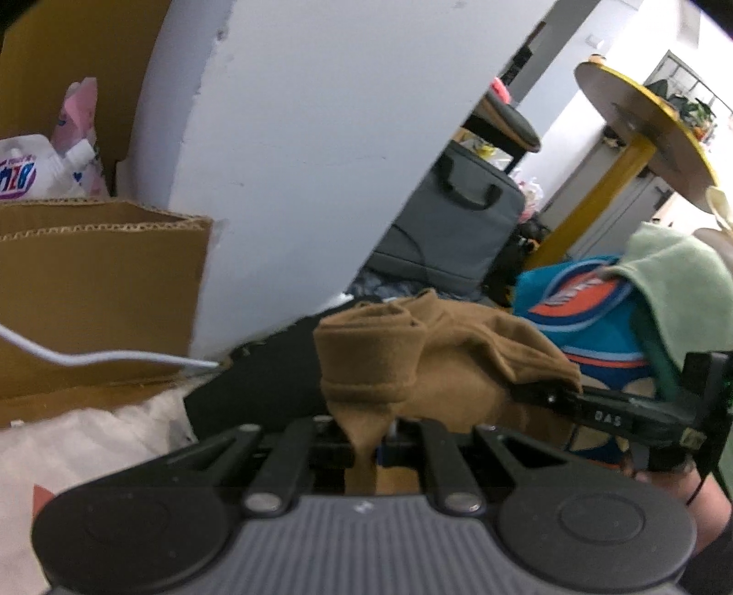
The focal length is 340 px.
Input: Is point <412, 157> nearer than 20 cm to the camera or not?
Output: nope
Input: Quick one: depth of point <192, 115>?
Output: 15.7 cm.
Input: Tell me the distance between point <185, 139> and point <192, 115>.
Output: Somewhere around 1.7 cm.
